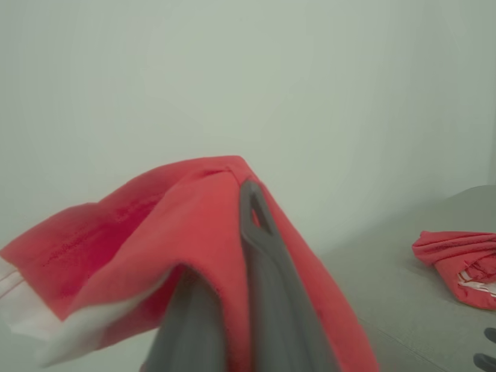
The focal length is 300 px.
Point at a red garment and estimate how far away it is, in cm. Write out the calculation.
Location: (473, 257)
Edge pixels: (449, 287), (490, 233)
Span in pixels = √((490 − 449)² + (287 − 233)²) = 68 px
Physical span ≈ 11.9 cm
Distance from the camera = focal length × physical span ÷ span in pixels = 300 × 11.9 ÷ 68 = 52.5 cm
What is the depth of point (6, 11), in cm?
41.6
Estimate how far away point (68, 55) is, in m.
0.471
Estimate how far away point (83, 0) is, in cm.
46.8
